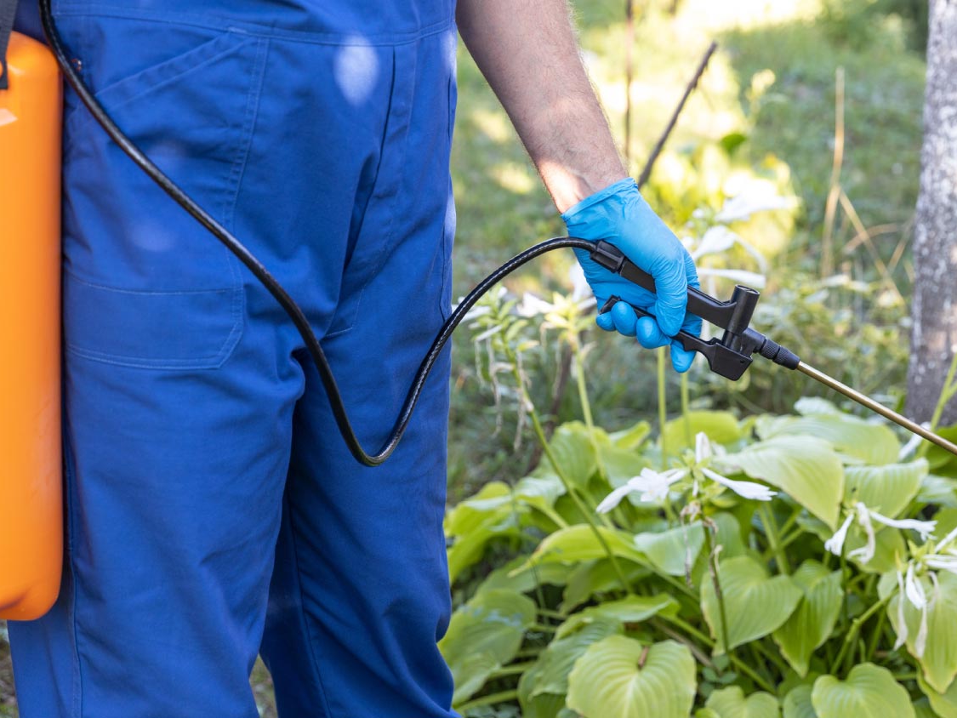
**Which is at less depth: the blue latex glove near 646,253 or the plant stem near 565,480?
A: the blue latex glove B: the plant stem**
A

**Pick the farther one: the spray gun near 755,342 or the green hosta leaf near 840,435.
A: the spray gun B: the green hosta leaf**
B

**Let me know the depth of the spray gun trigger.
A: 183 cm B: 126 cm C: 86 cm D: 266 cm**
B

